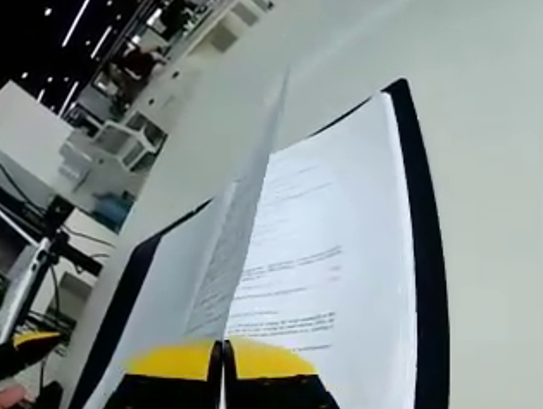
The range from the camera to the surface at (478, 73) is 21.2 cm.
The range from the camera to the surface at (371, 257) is 19.8 cm.
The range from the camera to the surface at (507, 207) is 15.3 cm.
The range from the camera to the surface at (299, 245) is 25.1 cm.
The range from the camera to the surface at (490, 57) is 20.8 cm.
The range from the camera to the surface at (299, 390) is 8.1 cm.
